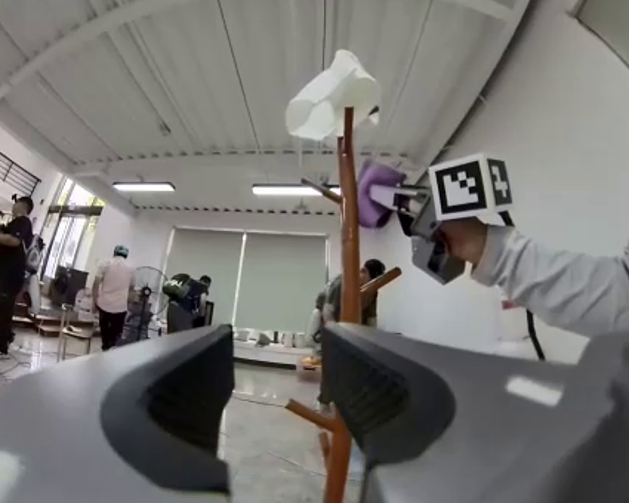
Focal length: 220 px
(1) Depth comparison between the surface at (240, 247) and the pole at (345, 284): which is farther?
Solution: The surface at (240, 247).
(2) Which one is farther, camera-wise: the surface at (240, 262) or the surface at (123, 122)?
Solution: The surface at (240, 262).
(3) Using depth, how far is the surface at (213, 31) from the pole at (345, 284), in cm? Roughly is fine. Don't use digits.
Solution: One hundred ninety centimetres.
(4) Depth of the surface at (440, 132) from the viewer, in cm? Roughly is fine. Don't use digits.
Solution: One hundred ninety-four centimetres.
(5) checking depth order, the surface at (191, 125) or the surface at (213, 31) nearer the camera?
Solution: The surface at (213, 31).
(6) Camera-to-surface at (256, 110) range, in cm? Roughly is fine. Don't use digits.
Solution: One hundred eighty-two centimetres.
